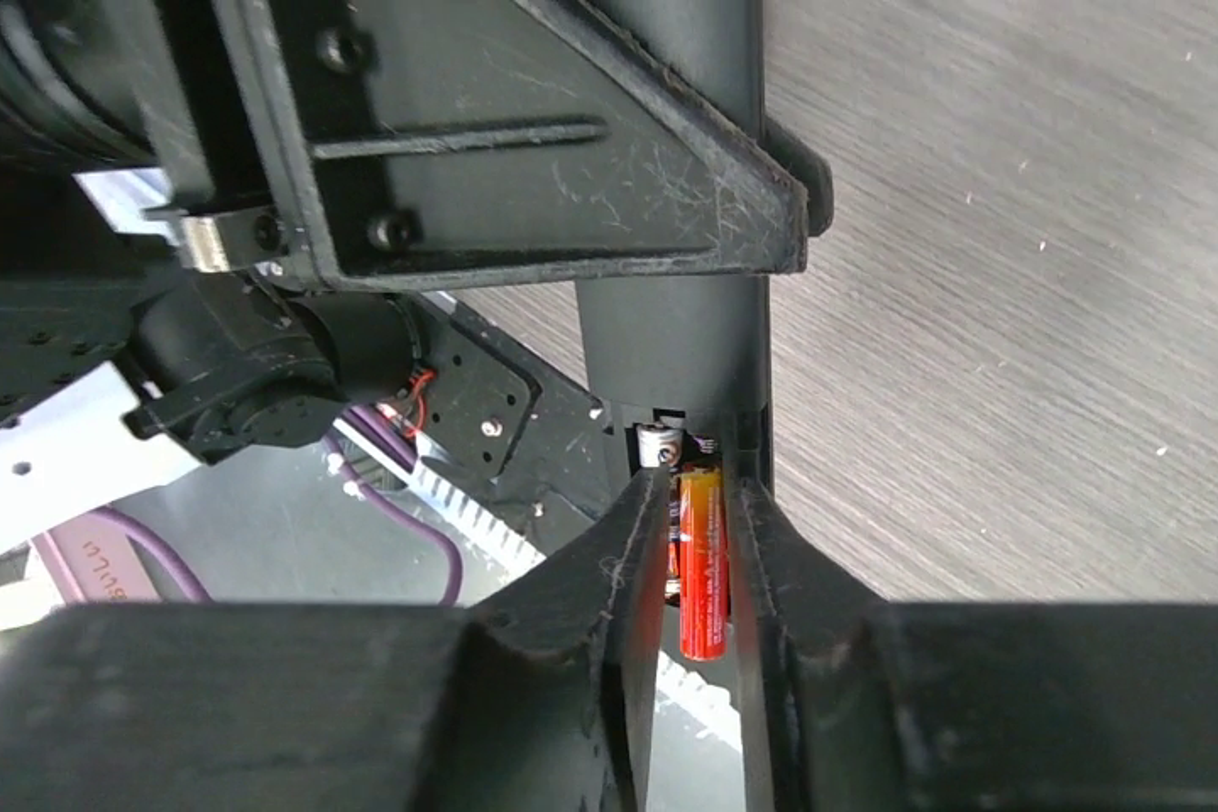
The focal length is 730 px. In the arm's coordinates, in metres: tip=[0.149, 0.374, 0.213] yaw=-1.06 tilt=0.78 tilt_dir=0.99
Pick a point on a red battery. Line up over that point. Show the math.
Red battery: at (704, 508)
Where the gripper would land: (705, 485)
Offset right in the picture: about -0.001 m
Offset up in the picture: about -0.005 m
Picture right, in the arm's axes = (cos(yaw), sin(yaw)) = (cos(-1.06), sin(-1.06)) = (0.489, -0.872)
Picture up, in the arm's axes = (-sin(yaw), cos(yaw)) = (0.872, 0.489)
Move = offset right * picture right + offset up * picture up = -0.001 * (0.489, -0.872) + (-0.005) * (0.872, 0.489) = (-0.005, -0.002) m
Goal = tip + move = (0.149, 0.374) + (-0.005, -0.002) = (0.144, 0.372) m
Distance to move = sqrt((-0.005)^2 + (-0.002)^2) = 0.005 m
Lined up before the move (within 0.02 m)? 0.005 < 0.02, so yes
